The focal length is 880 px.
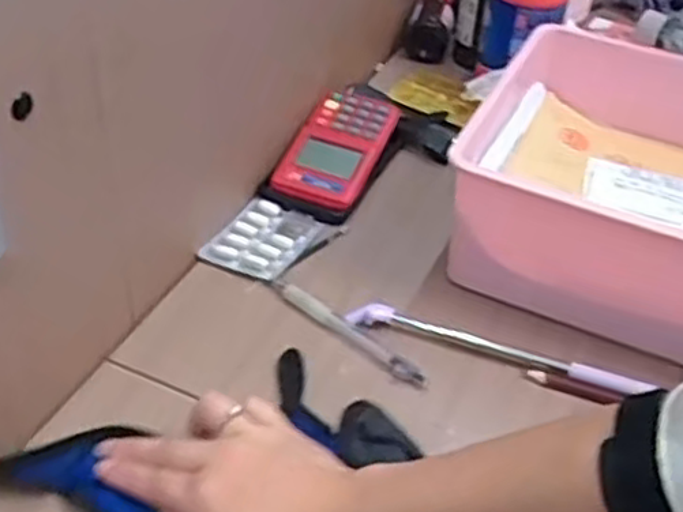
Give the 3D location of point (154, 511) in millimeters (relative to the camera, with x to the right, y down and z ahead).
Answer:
(-101, 139, 483)

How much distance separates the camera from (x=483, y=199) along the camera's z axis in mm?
577

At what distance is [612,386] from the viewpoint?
57.5cm

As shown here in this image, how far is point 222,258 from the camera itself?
655mm

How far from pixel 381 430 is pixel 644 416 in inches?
6.60

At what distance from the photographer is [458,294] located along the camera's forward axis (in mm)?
644

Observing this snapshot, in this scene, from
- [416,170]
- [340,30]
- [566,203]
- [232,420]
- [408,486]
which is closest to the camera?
[408,486]

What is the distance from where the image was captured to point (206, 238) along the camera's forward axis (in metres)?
0.678

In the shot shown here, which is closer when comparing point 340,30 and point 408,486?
point 408,486

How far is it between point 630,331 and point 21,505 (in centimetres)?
39.7

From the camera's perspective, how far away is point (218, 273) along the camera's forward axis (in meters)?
0.650

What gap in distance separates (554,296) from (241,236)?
0.770ft

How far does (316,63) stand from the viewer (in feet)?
3.964

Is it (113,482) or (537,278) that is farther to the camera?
(537,278)

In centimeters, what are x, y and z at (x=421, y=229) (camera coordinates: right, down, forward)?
(7.0, -2.3, 77.0)

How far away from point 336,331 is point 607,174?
260 mm

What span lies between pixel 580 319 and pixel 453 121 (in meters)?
0.268

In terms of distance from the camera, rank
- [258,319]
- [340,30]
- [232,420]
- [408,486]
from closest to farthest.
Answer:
[408,486]
[232,420]
[258,319]
[340,30]

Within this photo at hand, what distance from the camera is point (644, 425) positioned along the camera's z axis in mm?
381

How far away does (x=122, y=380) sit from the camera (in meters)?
0.577

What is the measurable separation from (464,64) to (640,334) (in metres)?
0.411

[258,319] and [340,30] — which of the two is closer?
[258,319]

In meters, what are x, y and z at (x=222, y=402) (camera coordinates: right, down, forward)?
(-0.068, 0.084, 0.507)
